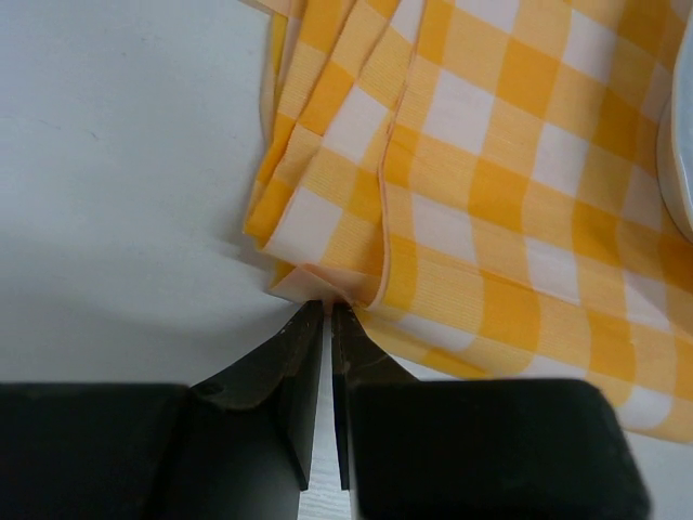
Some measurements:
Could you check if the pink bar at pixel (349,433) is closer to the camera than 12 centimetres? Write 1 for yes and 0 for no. No pink bar in view.
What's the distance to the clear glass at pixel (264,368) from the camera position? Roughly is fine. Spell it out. Clear glass not found.
The spot at pixel (670,27) to the spot at pixel (122,46), how far? Roughly is fine. Spell it out. Twenty-three centimetres.
How far is the checked cloth at pixel (487,195) from where the picture was taken? Roughly is fine. Spell it out. Seventeen centimetres.
Which of the two, the spot at pixel (119,294) or the spot at pixel (408,483), is further from the camera? The spot at pixel (119,294).
